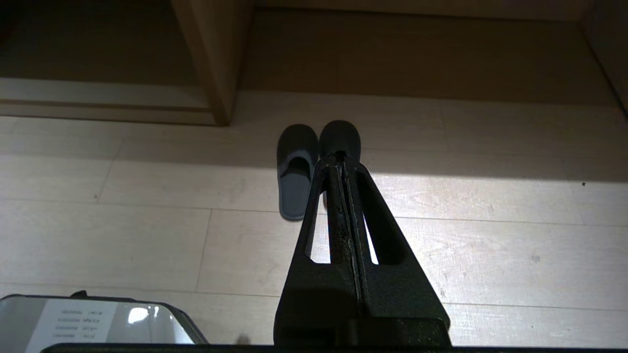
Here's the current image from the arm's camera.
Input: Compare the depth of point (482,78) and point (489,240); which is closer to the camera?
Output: point (489,240)
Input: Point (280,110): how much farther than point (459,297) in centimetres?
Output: 23.1
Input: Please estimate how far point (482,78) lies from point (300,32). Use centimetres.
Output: 60.9
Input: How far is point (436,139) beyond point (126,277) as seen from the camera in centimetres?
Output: 18.9
